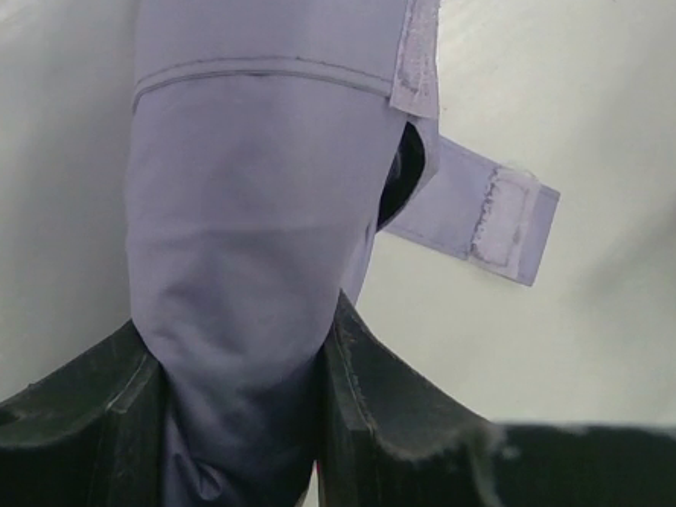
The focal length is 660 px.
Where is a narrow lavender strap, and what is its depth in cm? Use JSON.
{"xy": [478, 212], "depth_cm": 18.8}
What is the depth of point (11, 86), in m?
0.135
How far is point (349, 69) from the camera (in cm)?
9.7
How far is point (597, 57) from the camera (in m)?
0.195
